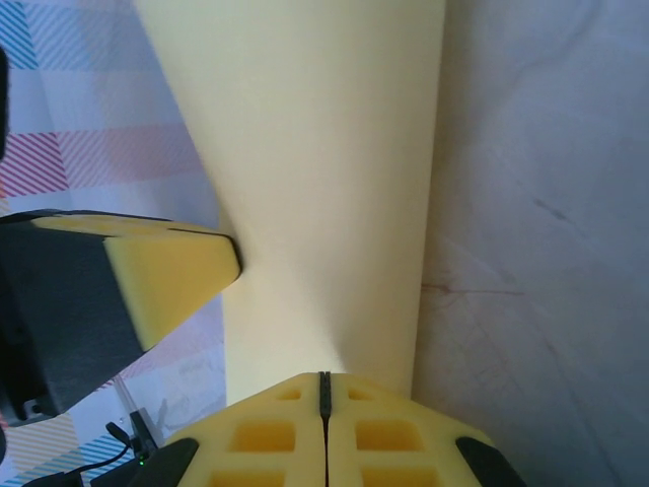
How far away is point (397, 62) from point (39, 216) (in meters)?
0.13

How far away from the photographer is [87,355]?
116 mm

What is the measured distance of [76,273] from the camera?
111 mm

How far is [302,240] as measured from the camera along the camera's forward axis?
0.10 m

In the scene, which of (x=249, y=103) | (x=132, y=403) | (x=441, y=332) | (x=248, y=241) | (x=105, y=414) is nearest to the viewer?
(x=441, y=332)

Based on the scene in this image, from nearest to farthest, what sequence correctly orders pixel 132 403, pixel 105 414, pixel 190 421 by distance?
1. pixel 190 421
2. pixel 132 403
3. pixel 105 414

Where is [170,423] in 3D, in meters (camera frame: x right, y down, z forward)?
(-0.127, 0.152, 0.337)

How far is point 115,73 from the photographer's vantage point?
0.22 m

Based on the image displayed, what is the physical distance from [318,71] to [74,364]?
4.25 inches

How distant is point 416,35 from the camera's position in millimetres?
62

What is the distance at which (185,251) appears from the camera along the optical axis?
12.3 cm

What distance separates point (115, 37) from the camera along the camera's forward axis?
0.20 m

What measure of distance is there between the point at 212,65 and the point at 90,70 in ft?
0.69

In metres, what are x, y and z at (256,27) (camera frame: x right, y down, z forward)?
(-0.015, -0.051, 0.093)

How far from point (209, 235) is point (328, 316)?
0.05 meters

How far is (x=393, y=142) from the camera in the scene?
69 mm

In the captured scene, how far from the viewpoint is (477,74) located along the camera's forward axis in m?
0.06

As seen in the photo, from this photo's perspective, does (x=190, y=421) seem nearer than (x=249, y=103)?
No

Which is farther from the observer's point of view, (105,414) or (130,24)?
(105,414)

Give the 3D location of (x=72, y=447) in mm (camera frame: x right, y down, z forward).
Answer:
(-417, 343, 666)

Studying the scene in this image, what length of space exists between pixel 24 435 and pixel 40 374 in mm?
683
